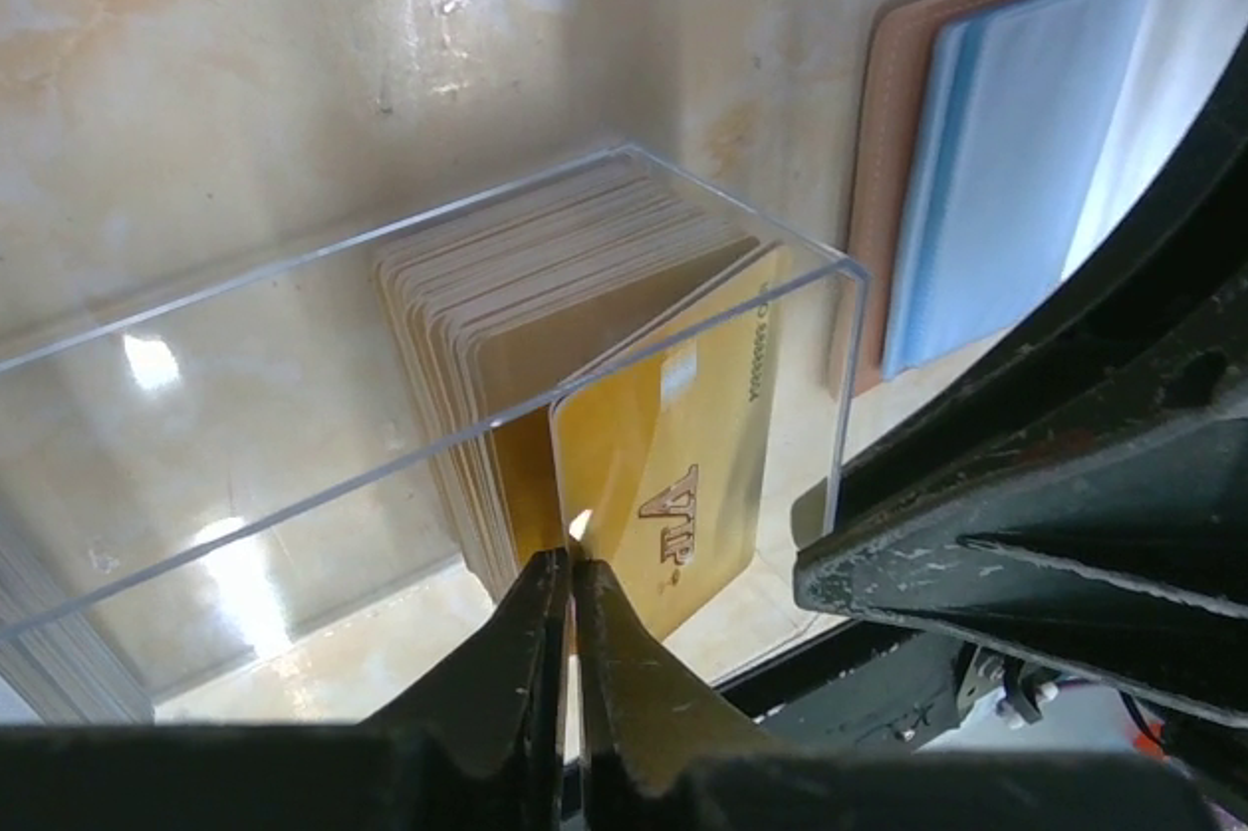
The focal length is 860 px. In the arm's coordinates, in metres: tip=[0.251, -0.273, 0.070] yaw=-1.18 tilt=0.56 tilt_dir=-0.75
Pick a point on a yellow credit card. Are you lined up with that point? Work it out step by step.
Yellow credit card: at (661, 431)
Going straight down, the gripper lands at: (445, 428)
Error right in the image ~ 0.019 m
Error up in the image ~ 0.025 m
Image right, in the arm's axes = (cos(yaw), sin(yaw)) = (cos(-1.18), sin(-1.18)) = (0.381, -0.925)
Image up, in the arm's axes = (-sin(yaw), cos(yaw)) = (0.925, 0.381)
Move = error right * image right + error up * image up = 0.019 * (0.381, -0.925) + 0.025 * (0.925, 0.381) = (0.030, -0.008) m
Target = tip + move = (0.251, -0.273) + (0.030, -0.008) = (0.281, -0.281) m
Distance to move = sqrt(0.030**2 + (-0.008)**2) = 0.031 m
Lined up (within 0.02 m)? 0.031 >= 0.02, so no
